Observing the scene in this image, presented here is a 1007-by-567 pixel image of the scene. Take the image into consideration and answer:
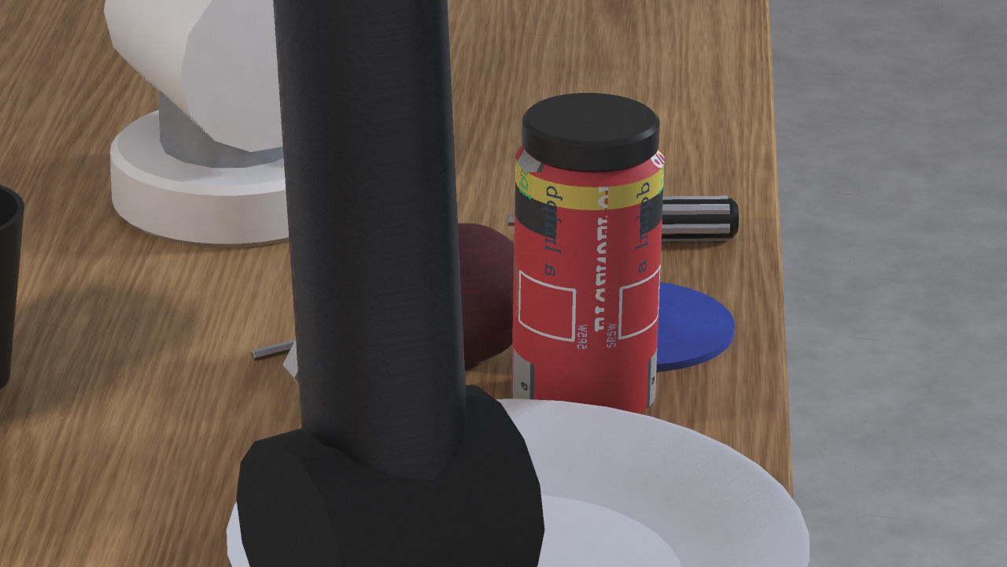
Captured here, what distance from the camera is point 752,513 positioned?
1.358 m

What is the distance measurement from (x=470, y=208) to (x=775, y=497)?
0.381m

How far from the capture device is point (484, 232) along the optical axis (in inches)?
59.13

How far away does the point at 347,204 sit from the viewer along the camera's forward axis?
3.031ft

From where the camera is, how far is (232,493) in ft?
4.607

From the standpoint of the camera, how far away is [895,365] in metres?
3.066

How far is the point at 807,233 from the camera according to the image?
3.347m

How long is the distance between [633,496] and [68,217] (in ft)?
1.381

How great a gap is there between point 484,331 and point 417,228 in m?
0.562

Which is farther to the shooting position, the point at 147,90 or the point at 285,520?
the point at 147,90

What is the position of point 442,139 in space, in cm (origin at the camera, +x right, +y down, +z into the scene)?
(-1.8, -4.2, 93.0)

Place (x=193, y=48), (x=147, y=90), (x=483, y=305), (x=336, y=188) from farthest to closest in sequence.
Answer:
(x=147, y=90) → (x=193, y=48) → (x=483, y=305) → (x=336, y=188)

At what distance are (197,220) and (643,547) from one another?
0.378 m

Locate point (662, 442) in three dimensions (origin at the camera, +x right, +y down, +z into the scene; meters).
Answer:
(0.071, 0.070, 1.410)

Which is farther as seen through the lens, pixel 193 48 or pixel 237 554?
pixel 193 48

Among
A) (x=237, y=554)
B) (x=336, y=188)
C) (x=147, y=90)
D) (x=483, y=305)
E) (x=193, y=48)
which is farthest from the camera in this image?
(x=147, y=90)

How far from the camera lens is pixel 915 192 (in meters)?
3.449

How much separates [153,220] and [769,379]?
34.3 centimetres

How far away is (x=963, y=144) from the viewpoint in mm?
3575

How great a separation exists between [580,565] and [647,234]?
16.8cm

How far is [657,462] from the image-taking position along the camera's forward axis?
1402 mm

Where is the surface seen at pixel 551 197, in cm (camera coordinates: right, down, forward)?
(2.1, -3.8, 141.3)
